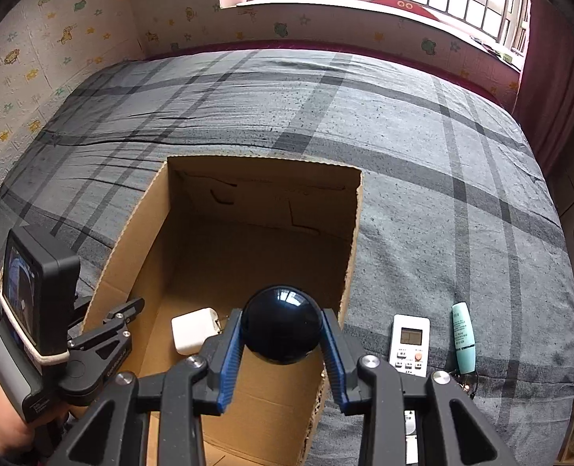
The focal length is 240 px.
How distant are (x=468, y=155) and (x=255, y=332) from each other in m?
0.553

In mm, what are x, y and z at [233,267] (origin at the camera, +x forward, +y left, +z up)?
(292, 66, -42)

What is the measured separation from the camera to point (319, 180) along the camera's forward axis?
0.229 metres

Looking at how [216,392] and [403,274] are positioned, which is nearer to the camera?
[216,392]

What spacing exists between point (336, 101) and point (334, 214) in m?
0.368

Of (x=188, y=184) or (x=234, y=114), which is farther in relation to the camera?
(x=234, y=114)

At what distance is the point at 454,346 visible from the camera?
0.220m

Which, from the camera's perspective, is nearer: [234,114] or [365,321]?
[365,321]

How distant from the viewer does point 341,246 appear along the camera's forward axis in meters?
0.294

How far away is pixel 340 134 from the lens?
0.425 m

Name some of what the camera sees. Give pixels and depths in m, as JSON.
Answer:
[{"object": "white plug charger", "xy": [192, 330], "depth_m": 0.229}, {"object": "pale-green tube", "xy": [464, 337], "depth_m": 0.209}, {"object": "open cardboard box", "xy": [145, 232], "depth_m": 0.230}, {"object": "white remote", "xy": [410, 345], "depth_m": 0.220}, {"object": "glossy black ball", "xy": [282, 323], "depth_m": 0.095}]

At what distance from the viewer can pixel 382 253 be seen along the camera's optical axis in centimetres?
29.0

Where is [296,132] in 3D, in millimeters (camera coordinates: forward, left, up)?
(430, -18, 189)

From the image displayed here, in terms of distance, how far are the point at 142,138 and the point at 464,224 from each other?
2.256 feet

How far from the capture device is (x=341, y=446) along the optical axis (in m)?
0.174

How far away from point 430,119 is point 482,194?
231 millimetres

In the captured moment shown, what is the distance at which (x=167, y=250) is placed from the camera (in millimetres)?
276

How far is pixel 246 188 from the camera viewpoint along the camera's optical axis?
10.50 inches
